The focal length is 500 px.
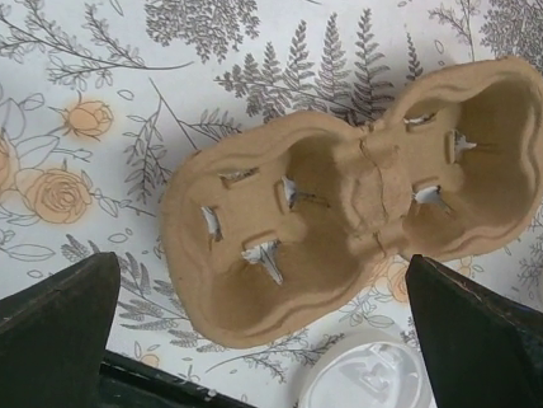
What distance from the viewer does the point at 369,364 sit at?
31.9cm

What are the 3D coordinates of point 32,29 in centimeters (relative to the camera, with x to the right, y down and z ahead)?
(-10.3, -7.5, 21.2)

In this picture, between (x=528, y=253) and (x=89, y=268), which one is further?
(x=528, y=253)

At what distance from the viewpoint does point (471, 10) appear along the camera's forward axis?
283 millimetres

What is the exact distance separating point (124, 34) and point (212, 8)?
4.3 cm

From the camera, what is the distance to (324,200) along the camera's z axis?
251 millimetres

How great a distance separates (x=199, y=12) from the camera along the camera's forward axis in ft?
0.767

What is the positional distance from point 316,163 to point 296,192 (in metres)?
0.027

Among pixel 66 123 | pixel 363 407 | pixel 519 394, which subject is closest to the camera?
pixel 519 394

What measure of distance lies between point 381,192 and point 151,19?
0.441 feet

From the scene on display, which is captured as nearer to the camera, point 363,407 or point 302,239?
point 302,239

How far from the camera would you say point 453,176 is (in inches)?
12.06

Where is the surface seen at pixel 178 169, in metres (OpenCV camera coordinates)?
(-0.038, -0.014, 0.200)

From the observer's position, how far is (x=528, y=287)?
0.359 metres

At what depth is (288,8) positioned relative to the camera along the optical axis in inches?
9.74

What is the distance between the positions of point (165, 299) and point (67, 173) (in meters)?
0.083

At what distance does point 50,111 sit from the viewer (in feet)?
0.732

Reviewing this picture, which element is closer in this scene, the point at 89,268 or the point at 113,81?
the point at 89,268

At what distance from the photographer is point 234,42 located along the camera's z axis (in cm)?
24.3

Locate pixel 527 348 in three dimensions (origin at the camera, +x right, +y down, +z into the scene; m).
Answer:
(0.043, 0.024, 0.083)

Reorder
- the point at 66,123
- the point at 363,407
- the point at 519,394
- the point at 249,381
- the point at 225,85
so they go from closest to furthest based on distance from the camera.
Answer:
1. the point at 519,394
2. the point at 66,123
3. the point at 225,85
4. the point at 249,381
5. the point at 363,407

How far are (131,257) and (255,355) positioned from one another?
0.097 m

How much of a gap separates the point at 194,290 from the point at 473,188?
18.5 cm
